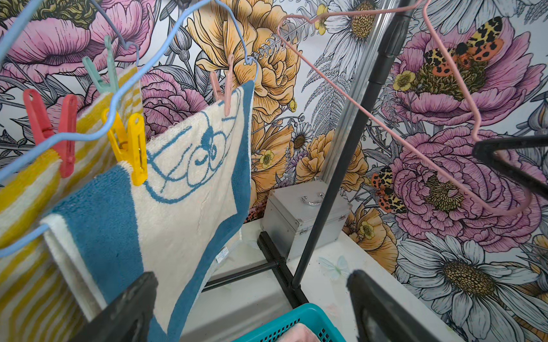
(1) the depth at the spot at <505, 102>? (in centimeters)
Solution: 56.5 cm.
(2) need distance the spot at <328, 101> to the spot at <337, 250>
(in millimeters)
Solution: 506 mm.
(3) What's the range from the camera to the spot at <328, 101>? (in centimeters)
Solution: 79.6 cm.
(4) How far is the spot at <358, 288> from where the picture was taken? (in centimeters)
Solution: 9.4 cm.
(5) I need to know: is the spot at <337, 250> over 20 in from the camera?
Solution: Yes.
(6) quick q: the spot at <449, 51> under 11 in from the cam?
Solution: No.
